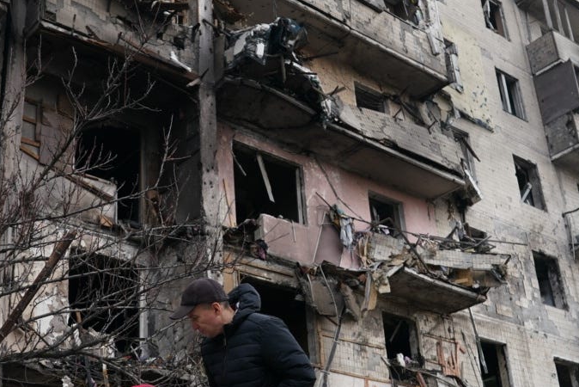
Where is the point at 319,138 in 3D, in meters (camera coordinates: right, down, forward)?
(0.68, -1.25, 20.56)

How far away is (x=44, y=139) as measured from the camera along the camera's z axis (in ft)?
54.5

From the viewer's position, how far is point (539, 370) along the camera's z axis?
75.2ft

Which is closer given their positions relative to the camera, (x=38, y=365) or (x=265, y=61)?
(x=38, y=365)

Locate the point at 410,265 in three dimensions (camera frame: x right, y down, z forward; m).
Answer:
(2.60, 1.56, 19.45)

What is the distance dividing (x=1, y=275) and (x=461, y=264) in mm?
11087

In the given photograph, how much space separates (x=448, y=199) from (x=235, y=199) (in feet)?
21.9

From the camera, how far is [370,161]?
2158 centimetres

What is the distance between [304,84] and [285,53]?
1.14m

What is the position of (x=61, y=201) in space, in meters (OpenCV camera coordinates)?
(-3.25, 0.12, 12.46)

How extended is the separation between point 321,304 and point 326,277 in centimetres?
57

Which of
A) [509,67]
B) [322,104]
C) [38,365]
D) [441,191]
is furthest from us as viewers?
[509,67]

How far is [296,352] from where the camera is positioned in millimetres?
5678

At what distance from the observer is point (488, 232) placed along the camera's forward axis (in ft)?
78.7

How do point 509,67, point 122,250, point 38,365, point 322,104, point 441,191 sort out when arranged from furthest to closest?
point 509,67 → point 441,191 → point 322,104 → point 122,250 → point 38,365

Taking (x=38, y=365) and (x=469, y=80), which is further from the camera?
(x=469, y=80)

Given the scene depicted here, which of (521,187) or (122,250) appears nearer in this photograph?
(122,250)

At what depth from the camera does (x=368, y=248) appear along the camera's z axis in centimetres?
1932

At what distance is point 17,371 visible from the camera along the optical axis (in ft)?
46.6

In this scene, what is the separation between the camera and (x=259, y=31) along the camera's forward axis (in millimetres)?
18050

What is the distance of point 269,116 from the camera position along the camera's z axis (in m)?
19.6

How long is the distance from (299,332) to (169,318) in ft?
11.3

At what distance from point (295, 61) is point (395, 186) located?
5299 millimetres
